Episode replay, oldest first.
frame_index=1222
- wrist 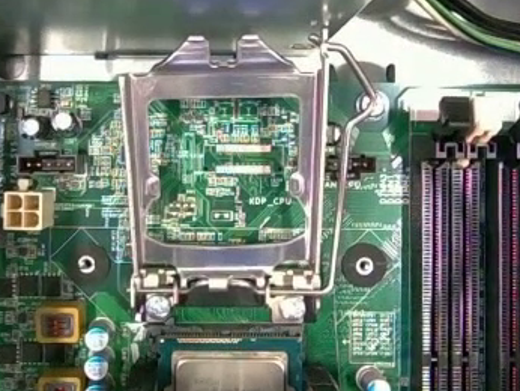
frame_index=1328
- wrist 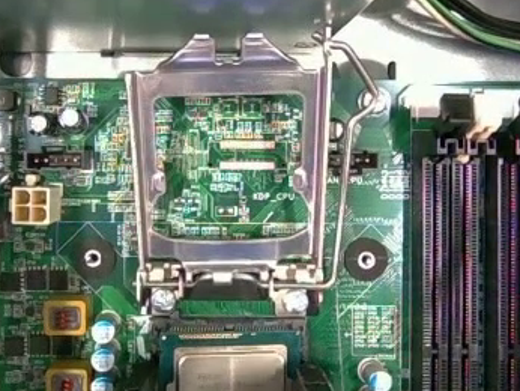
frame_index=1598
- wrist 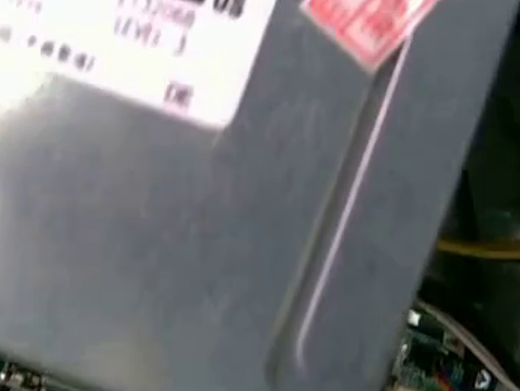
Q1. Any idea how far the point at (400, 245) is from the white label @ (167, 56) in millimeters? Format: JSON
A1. {"estimate_mm": 21}

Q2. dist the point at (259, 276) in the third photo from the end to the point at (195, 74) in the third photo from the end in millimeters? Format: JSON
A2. {"estimate_mm": 56}

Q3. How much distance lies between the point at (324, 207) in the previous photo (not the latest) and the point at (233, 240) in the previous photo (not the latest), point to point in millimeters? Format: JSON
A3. {"estimate_mm": 26}

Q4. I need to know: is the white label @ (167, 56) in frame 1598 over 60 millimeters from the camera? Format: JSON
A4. {"estimate": false}

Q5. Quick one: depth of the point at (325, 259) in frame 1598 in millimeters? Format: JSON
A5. {"estimate_mm": 42}

